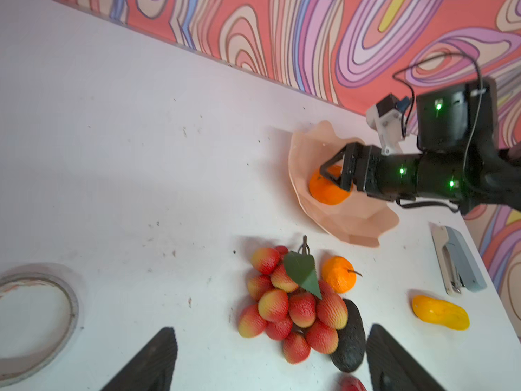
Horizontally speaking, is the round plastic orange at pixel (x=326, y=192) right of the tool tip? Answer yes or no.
yes
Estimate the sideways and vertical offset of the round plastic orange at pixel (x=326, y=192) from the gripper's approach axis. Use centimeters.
11.4 cm right, 8.3 cm down
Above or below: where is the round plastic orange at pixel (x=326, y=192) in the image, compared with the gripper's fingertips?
above
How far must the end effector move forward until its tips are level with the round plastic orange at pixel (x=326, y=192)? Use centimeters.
33.6 cm
